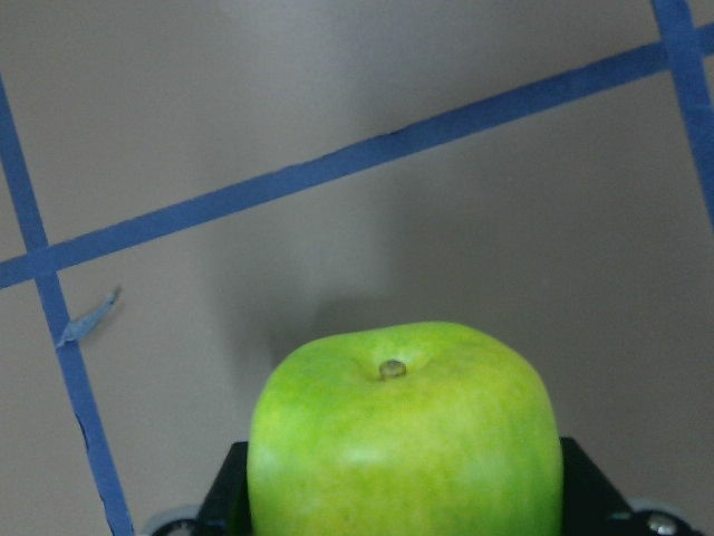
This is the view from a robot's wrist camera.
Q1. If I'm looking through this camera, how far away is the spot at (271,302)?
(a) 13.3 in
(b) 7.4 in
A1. (b)

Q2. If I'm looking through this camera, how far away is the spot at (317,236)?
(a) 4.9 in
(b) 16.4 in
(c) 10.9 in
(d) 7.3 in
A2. (d)

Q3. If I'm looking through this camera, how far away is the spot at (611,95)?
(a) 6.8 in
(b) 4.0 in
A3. (a)

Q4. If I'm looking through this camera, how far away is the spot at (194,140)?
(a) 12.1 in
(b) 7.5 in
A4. (b)

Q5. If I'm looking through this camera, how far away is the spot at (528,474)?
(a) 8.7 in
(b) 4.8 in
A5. (b)

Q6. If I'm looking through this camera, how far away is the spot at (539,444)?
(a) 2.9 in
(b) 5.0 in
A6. (b)

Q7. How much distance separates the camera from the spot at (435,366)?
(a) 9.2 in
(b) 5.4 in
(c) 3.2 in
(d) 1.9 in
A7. (b)

